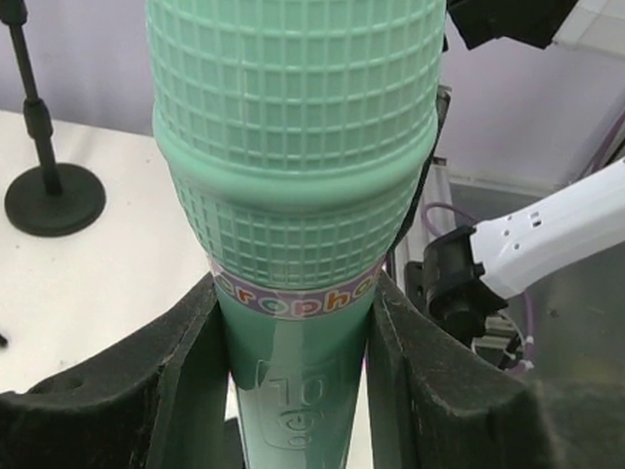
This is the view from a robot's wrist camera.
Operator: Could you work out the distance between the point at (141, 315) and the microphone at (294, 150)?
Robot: 56.1 cm
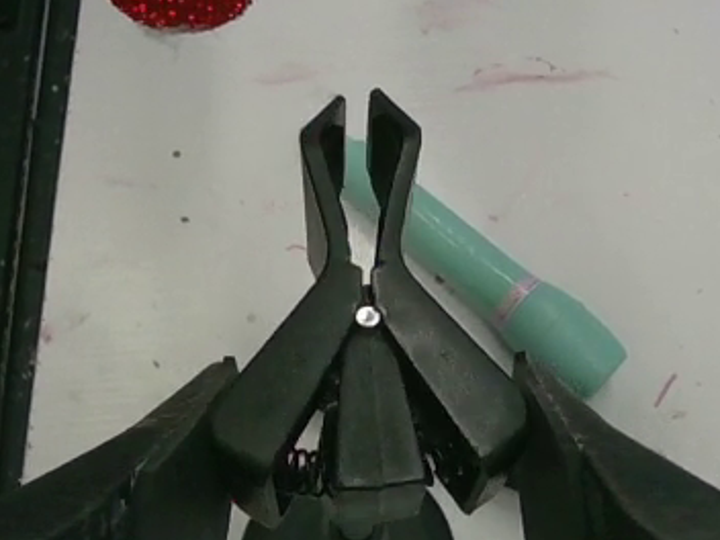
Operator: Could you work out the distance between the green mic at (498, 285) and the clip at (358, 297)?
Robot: 30.2 cm
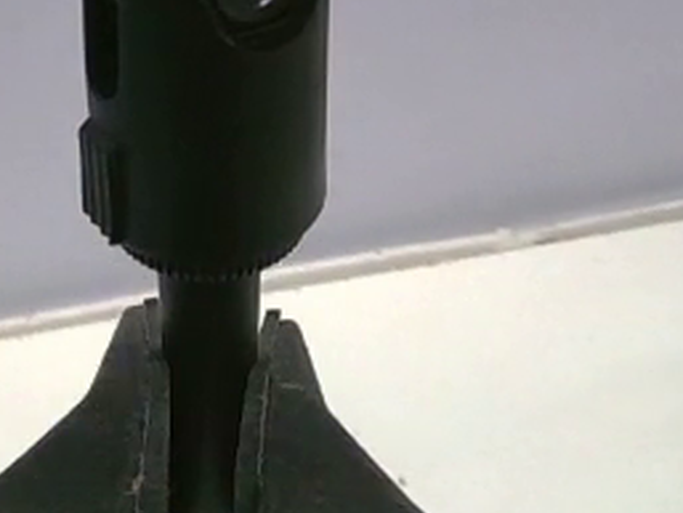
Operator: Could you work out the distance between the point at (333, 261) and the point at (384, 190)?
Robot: 4.9 cm
